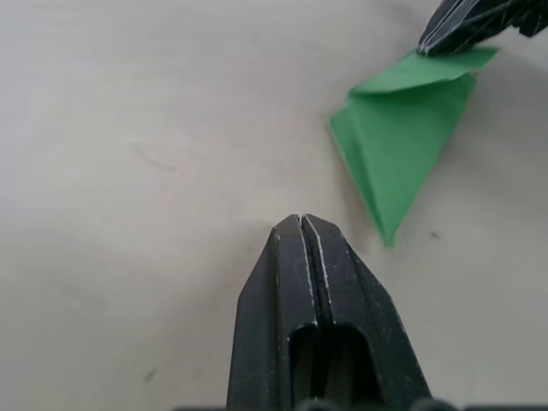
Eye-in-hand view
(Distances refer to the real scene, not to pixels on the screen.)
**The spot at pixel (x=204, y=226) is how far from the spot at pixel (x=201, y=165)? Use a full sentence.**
Between the spot at pixel (x=201, y=165) and the spot at pixel (x=204, y=226), the distance is 1.1 inches.

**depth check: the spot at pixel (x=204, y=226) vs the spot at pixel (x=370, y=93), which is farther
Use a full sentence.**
Of the spot at pixel (x=204, y=226) and the spot at pixel (x=370, y=93), the camera is farther from the spot at pixel (x=370, y=93).

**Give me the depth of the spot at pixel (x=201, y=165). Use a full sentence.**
The distance from the camera to the spot at pixel (x=201, y=165) is 5.3 inches.

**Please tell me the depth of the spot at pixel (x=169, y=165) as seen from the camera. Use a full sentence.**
The spot at pixel (x=169, y=165) appears at a camera distance of 5.2 inches.

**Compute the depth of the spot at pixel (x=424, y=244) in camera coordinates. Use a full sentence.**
The camera is separated from the spot at pixel (x=424, y=244) by 5.0 inches.

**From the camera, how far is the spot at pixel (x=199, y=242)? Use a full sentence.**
The spot at pixel (x=199, y=242) is at a depth of 4.6 inches.

